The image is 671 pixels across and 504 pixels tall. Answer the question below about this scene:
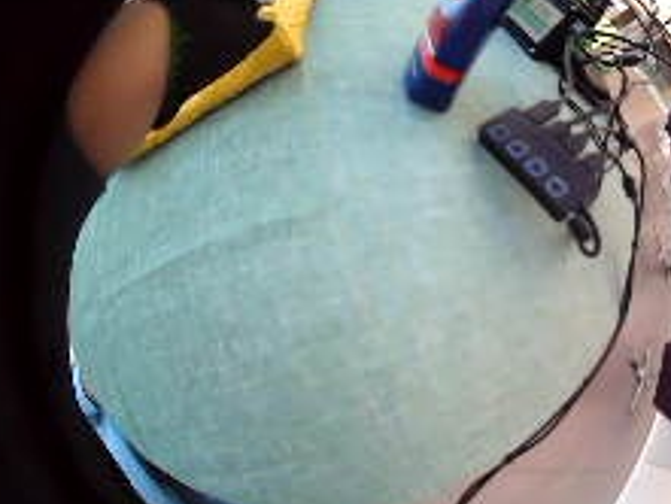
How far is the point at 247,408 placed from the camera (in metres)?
0.12

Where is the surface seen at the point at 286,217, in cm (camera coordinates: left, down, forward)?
(2.9, -2.0, 14.5)

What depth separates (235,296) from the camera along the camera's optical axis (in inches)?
5.37

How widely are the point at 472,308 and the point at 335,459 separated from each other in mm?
124

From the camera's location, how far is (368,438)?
0.12m

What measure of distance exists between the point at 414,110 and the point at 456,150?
0.145ft

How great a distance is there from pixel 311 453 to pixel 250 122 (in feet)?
0.69

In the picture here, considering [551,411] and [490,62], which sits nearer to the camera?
[551,411]

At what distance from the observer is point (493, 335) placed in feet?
0.40

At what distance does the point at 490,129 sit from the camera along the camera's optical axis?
0.13 metres

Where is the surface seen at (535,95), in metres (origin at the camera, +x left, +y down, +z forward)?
(-0.189, -0.169, 0.162)

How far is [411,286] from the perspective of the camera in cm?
13.3

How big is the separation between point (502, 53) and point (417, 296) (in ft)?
0.94

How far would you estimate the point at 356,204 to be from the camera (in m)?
0.14

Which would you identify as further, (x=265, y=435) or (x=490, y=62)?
(x=490, y=62)

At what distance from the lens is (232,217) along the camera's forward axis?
147mm

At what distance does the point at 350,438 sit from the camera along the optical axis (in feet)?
0.38

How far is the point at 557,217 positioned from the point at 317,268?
14.7cm

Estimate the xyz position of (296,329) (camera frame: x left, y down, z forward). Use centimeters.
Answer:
(2.3, 4.1, 13.1)

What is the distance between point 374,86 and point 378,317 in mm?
165
